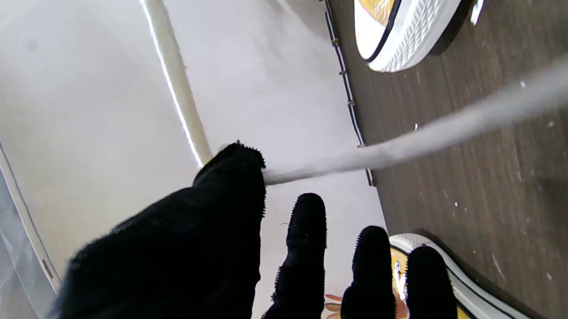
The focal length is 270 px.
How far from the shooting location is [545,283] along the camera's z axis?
5.01 inches

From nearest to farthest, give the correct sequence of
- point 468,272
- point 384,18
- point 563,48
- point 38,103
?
point 563,48, point 384,18, point 468,272, point 38,103

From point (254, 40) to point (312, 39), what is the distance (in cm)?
9.2

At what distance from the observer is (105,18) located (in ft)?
1.329

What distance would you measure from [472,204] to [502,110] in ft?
0.232

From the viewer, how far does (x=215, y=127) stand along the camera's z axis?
435mm

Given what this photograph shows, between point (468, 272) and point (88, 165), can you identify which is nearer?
point (468, 272)

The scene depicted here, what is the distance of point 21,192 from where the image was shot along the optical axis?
1.335ft

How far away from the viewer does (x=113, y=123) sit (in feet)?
1.365

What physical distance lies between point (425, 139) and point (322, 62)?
0.275 m

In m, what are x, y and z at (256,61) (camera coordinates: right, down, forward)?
(-0.043, -0.151, 0.436)

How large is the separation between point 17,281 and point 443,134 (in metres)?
0.619

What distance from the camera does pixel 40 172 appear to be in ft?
1.336

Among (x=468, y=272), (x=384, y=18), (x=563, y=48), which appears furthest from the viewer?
(x=468, y=272)

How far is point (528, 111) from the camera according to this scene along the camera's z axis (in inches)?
4.59

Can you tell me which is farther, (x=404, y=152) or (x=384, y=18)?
(x=404, y=152)

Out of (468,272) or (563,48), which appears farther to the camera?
(468,272)

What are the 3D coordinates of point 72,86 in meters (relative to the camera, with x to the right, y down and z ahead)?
(-0.308, -0.106, 0.405)

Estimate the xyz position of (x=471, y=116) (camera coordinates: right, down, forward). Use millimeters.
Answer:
(107, -24, 155)

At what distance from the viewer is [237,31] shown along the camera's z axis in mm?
429

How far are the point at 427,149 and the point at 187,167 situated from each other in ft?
1.131

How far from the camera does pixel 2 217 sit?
1.340 feet

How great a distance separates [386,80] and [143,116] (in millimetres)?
349
